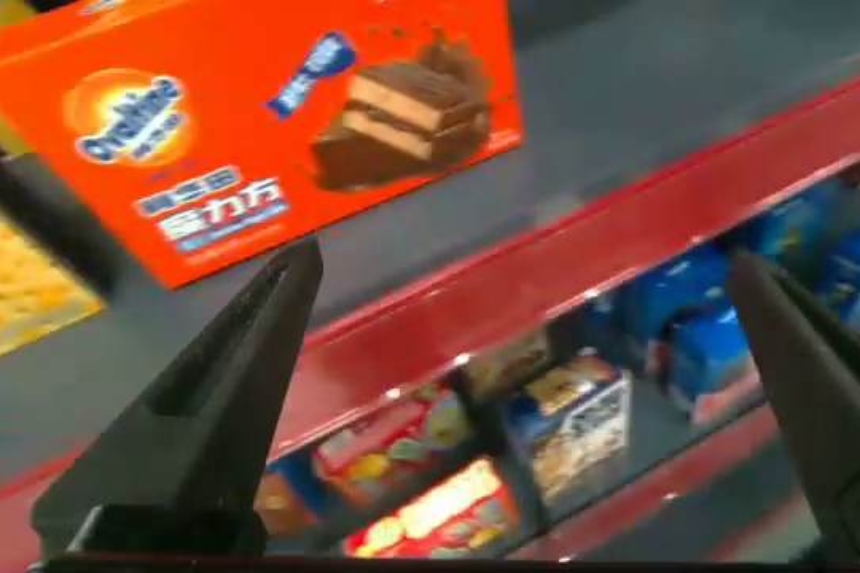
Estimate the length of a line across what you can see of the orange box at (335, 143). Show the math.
True size ≈ 18.7 cm
Edges: (29, 143), (516, 143)
Apparent size = 516 - 29 = 487 px
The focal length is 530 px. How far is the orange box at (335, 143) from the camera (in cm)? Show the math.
Depth = focal length * true size / apparent size = 530 * 18.7 / 487 = 20.4 cm
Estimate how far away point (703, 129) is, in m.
0.246
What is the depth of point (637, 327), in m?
0.565
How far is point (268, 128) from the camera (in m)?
0.203
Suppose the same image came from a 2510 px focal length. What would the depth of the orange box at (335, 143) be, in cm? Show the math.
Depth = focal length * true size / apparent size = 2510 * 18.7 / 487 = 96.4 cm
